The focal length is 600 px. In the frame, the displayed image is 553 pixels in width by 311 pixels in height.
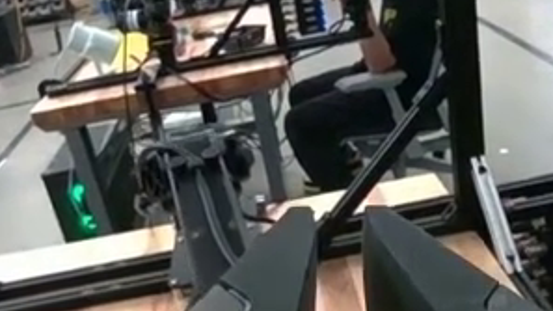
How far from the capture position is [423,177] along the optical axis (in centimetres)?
99.5

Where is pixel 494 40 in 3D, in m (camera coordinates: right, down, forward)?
(1.633, -0.864, 4.439)

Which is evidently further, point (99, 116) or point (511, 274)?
point (99, 116)

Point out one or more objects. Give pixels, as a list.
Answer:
- seated person (384,23)

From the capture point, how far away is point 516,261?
0.750 metres

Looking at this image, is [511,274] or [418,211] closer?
[511,274]

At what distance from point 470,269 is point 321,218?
785mm

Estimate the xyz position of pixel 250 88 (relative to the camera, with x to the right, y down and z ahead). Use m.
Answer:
(-0.078, -0.204, 1.831)

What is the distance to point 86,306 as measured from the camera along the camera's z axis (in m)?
0.845

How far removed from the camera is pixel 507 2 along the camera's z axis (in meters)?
5.066

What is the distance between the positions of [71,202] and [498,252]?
181.1 cm

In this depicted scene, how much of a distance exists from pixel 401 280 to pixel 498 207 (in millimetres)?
744

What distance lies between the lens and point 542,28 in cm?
445.3

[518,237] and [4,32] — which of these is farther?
[4,32]

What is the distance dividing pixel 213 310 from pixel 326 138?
80.33 inches

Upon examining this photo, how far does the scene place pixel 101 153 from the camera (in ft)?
6.555

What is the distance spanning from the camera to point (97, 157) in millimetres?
1984

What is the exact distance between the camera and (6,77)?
585.0cm
